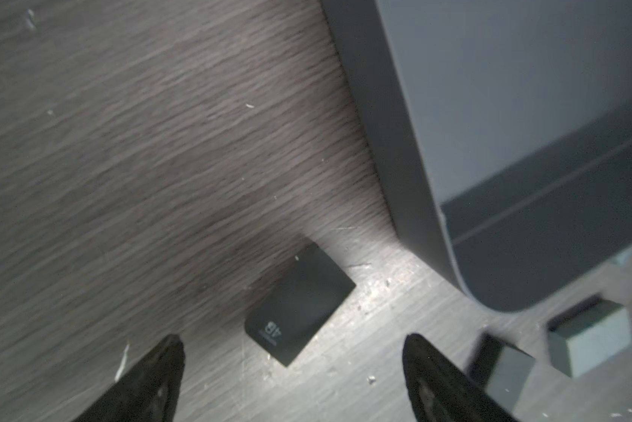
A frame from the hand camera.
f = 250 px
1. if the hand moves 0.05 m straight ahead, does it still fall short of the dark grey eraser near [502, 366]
No.
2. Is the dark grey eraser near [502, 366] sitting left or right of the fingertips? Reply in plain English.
The dark grey eraser near [502, 366] is positioned to the gripper's right.
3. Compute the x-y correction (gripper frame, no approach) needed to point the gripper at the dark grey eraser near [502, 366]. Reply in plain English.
To line the gripper up with the dark grey eraser near [502, 366] in its own frame, it should move 0.111 m right and 0.041 m down.
